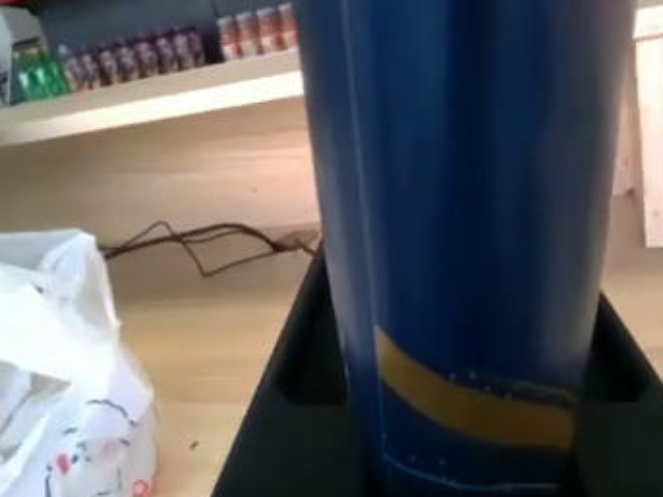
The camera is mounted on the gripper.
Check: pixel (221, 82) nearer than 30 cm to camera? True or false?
False.
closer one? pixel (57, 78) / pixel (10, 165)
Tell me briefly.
Looks like pixel (10, 165).
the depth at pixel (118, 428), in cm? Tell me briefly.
Maybe 35.4 cm.
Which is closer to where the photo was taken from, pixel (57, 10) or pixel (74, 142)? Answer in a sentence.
Pixel (74, 142) is closer to the camera.
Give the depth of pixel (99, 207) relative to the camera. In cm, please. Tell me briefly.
75.6 cm from the camera.
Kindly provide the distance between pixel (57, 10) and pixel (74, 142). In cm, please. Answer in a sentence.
My estimate is 183.7 cm.
